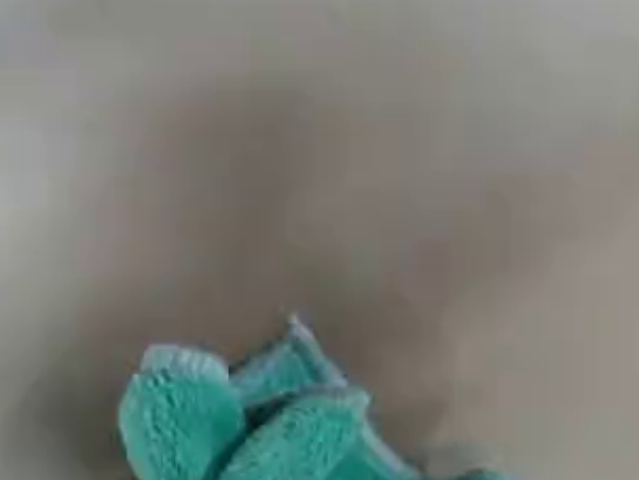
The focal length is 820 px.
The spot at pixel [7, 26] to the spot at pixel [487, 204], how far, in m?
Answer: 0.107 meters
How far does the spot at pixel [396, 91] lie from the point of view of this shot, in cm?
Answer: It's about 17.4 centimeters away.
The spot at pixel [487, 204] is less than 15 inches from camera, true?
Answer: Yep.
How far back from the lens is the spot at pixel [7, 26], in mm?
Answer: It's about 156 millimeters away.
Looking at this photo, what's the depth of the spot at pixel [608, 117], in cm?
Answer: Roughly 18.4 centimeters from the viewpoint.
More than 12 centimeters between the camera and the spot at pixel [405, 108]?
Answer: Yep.
